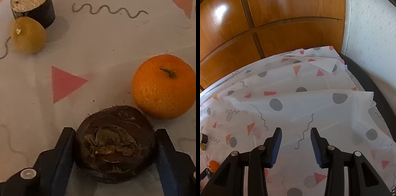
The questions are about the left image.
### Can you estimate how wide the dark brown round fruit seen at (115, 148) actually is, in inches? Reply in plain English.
I'd put it at 1.6 inches.

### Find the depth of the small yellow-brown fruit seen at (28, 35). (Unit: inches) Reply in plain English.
5.6 inches.

